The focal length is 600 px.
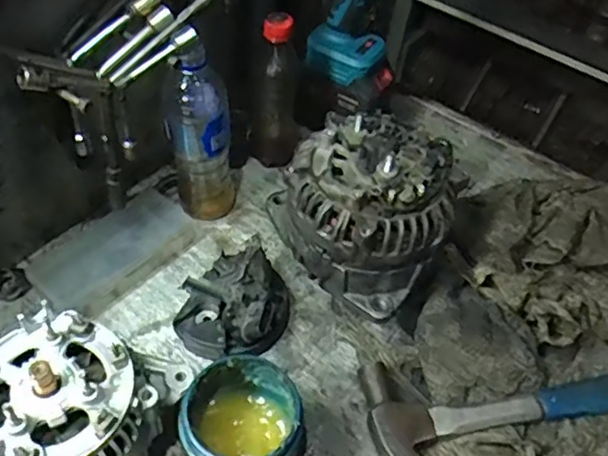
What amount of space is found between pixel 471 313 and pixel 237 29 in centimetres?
40.5

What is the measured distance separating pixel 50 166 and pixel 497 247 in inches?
18.11

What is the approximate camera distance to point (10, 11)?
0.446 metres

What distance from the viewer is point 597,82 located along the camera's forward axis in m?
1.474

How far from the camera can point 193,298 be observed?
59.9 cm

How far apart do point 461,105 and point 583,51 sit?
1.265 ft

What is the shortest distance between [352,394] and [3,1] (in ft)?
1.441

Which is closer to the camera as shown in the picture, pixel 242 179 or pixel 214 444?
pixel 214 444

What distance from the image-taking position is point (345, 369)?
585 mm

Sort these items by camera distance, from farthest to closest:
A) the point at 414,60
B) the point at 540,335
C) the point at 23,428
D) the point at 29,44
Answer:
the point at 414,60 > the point at 540,335 > the point at 29,44 > the point at 23,428

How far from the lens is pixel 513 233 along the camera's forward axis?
61.9 cm

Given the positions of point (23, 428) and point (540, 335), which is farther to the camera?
point (540, 335)

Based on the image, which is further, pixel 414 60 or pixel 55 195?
pixel 414 60

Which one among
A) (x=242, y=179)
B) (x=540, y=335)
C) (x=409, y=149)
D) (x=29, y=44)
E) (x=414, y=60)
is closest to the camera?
(x=29, y=44)

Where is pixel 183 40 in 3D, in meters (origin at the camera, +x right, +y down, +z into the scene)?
(-0.095, -0.149, 0.474)

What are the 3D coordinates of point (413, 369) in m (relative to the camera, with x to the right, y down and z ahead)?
(0.105, 0.136, 0.581)

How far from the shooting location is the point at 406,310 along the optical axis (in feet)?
2.095

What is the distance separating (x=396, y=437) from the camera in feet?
1.680

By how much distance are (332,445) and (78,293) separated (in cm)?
28.8

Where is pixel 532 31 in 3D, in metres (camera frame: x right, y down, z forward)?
(0.625, -0.539, 1.663)

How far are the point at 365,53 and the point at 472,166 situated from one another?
213 mm

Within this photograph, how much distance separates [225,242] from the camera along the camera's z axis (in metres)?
0.676

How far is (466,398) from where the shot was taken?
0.558m
